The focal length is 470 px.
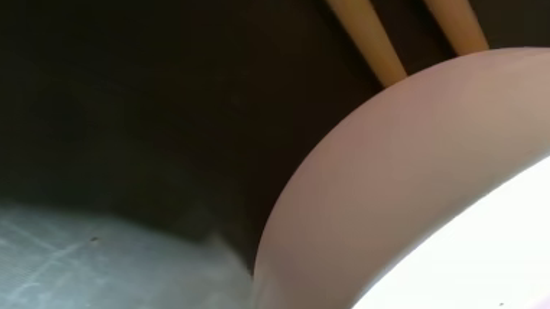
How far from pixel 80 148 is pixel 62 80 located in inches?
0.47

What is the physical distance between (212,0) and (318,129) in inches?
1.44

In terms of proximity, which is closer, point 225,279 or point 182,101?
point 182,101

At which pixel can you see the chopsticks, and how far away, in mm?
(355, 5), 90 mm

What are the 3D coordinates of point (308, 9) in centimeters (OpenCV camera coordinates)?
(0.6, -2.6, 8.6)

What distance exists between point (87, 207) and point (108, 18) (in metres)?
0.03

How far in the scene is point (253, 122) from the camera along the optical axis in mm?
92

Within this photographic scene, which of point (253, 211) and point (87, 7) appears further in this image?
point (253, 211)

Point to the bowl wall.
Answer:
[478, 208]

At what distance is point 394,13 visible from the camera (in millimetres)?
98

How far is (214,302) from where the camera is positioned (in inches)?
4.33

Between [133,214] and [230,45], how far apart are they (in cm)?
3.6

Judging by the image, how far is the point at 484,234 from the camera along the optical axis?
0.11 m

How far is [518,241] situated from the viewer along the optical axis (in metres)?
0.12

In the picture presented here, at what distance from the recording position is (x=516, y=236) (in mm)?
115

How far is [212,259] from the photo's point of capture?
0.10 m

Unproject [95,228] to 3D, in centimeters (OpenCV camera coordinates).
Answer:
(-3.3, 1.4, 8.4)

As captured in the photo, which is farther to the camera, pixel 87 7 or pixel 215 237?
pixel 215 237

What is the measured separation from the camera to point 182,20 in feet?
0.25
